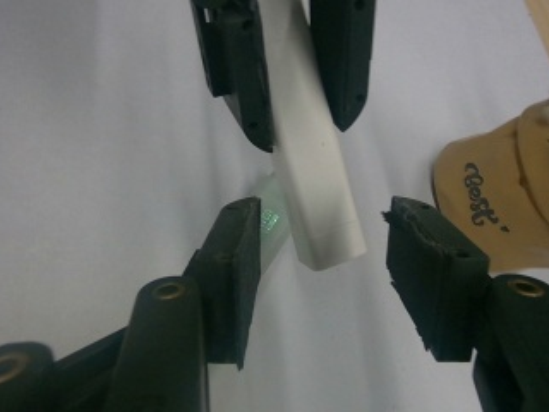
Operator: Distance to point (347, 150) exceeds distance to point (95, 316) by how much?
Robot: ~2.6 inches.
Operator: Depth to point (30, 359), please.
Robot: ~2.2 inches.
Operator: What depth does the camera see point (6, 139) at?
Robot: ~6.1 inches.
